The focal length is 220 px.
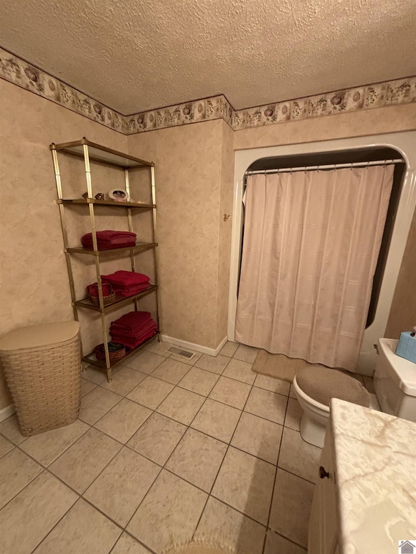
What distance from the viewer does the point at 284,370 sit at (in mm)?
1997

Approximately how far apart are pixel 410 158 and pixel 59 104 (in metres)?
2.49

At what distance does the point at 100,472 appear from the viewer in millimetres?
1177

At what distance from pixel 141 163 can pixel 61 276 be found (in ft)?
3.88

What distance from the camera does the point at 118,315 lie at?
2.31m

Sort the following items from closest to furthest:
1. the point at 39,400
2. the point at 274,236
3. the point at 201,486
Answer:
the point at 201,486 → the point at 39,400 → the point at 274,236

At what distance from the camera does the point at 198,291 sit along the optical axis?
6.97 ft

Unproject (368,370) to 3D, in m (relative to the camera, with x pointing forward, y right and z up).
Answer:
(1.96, 1.41, -0.82)

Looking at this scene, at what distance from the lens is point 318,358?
2.04 metres

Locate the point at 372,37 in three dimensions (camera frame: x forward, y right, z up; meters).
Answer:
(1.13, 0.83, 1.22)

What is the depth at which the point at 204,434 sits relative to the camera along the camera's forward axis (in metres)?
1.40

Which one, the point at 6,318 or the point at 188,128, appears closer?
the point at 6,318

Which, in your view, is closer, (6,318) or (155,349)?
(6,318)

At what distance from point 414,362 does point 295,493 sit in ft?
2.89

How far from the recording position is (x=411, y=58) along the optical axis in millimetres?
1275

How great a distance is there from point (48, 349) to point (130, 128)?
1979 mm

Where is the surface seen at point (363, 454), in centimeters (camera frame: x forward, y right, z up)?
(62, 43, -50)

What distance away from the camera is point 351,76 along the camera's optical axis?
4.68 ft

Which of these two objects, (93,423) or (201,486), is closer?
(201,486)

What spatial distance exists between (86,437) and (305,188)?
2.36 m

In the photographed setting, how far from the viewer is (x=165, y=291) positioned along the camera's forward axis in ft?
7.48

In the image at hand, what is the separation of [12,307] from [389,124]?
9.26 ft

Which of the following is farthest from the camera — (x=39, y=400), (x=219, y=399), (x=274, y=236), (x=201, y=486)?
(x=274, y=236)
